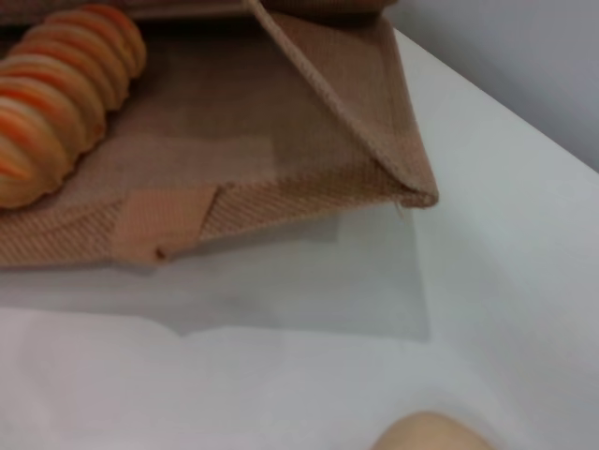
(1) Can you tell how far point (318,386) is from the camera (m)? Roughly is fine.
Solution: 0.23
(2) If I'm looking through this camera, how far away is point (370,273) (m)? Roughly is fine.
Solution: 0.26
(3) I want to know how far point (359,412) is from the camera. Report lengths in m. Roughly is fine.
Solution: 0.22
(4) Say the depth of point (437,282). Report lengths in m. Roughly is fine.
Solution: 0.26
